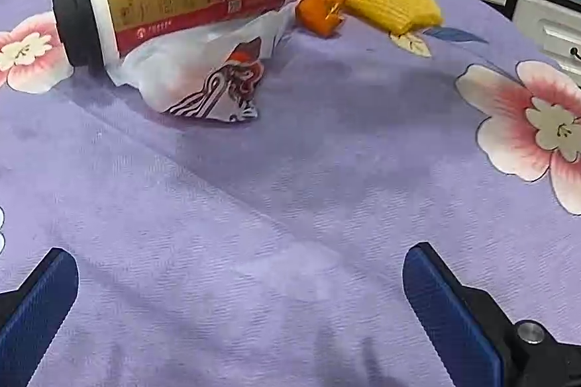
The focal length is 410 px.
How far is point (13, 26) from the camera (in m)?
0.382
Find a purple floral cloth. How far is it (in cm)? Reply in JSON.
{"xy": [239, 186], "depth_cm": 21.3}
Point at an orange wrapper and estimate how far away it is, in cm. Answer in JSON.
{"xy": [322, 10], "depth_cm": 30.8}
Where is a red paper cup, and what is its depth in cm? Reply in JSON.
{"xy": [159, 0], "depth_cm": 24.7}
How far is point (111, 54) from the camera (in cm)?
24.9
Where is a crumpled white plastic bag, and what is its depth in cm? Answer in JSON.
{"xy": [199, 73], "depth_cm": 24.1}
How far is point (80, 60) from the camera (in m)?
0.250
